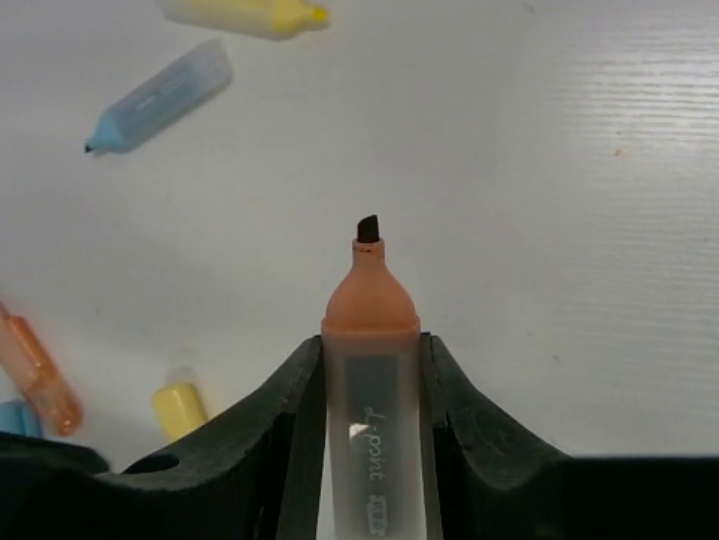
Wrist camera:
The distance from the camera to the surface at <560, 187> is 25 cm.
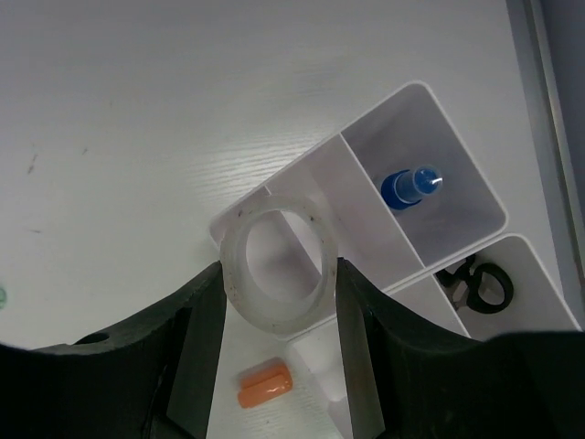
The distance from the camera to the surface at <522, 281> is 21 cm.
